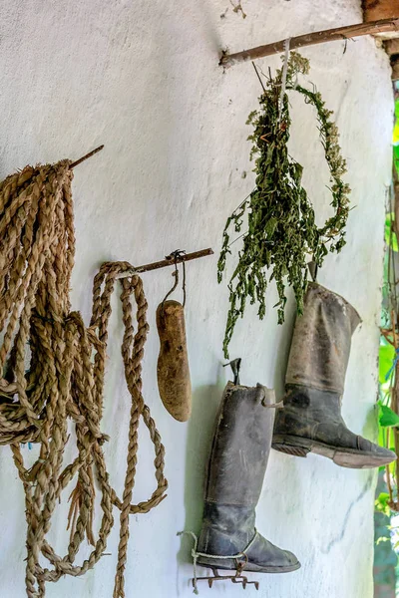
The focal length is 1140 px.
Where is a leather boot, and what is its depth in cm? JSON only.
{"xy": [240, 486], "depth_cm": 252.5}
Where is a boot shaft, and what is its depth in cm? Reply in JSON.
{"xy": [240, 446], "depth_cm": 253.1}
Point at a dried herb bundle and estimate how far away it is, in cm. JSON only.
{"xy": [283, 204], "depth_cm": 238.7}
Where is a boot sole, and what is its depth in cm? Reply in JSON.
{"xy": [328, 451], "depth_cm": 269.7}
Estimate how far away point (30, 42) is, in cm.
218.6
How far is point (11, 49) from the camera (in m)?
2.15
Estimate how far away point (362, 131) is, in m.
3.16
